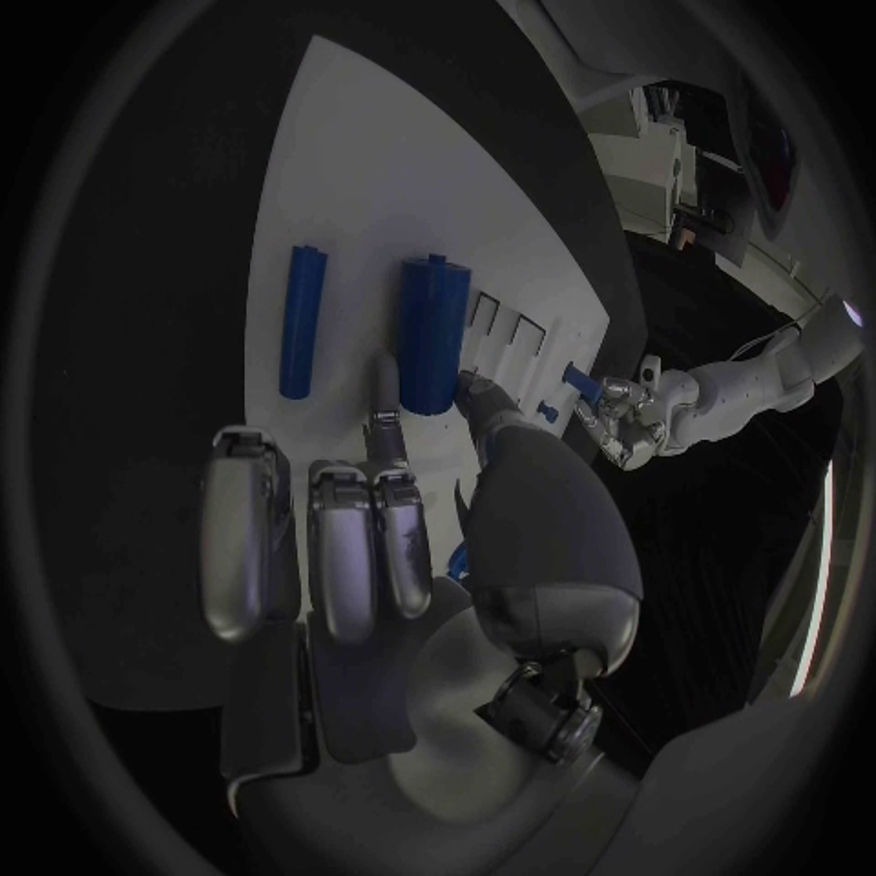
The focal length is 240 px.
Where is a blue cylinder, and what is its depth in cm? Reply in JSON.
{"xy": [433, 305], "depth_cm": 10.0}
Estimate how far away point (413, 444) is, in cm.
16.8
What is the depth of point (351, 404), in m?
0.126
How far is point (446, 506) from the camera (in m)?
0.235
